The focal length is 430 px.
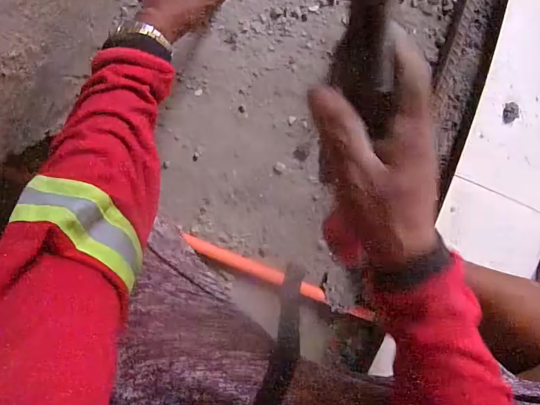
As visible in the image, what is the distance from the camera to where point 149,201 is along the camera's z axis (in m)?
0.37

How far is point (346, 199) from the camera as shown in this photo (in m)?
0.26

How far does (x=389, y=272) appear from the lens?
26.4 cm

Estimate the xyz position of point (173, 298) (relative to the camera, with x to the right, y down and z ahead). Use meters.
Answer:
(-0.091, 0.089, 0.384)

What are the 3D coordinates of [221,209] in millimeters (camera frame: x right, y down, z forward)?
(-75, 11, 647)

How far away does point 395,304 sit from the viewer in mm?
266

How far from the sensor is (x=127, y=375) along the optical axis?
0.38m

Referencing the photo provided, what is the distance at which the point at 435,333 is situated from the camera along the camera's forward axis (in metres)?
0.26

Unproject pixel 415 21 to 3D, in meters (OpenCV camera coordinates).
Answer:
(0.230, -0.295, 0.611)

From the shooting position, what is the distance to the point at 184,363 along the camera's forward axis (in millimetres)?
374

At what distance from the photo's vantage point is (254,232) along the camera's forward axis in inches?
26.13

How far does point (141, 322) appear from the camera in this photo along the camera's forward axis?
0.37 meters

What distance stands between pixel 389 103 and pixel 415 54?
0.03 metres

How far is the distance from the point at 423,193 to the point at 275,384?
0.23 m
